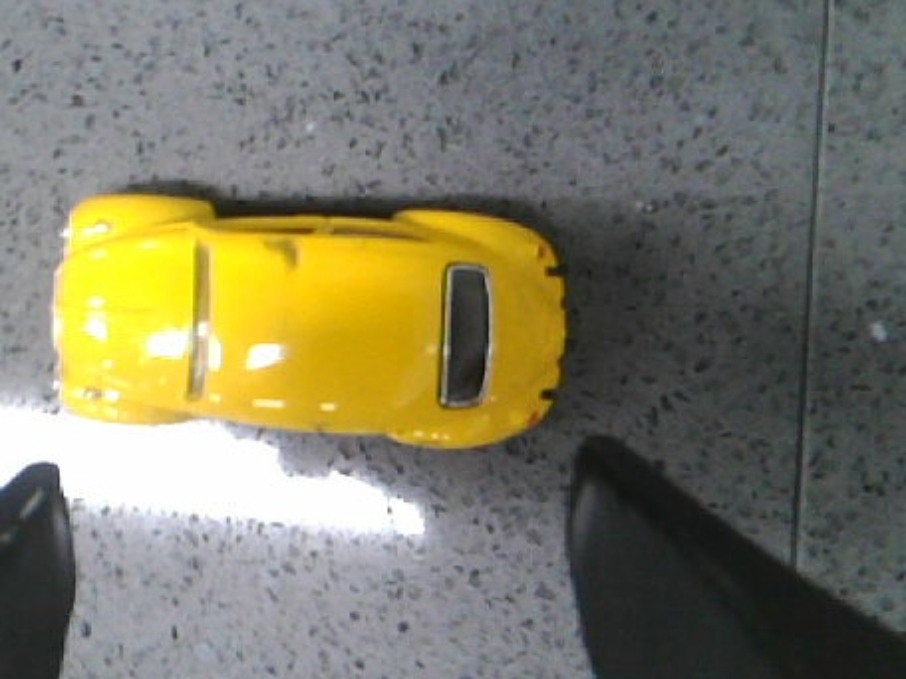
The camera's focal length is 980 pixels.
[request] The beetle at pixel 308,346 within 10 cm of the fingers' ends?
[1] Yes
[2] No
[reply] 1
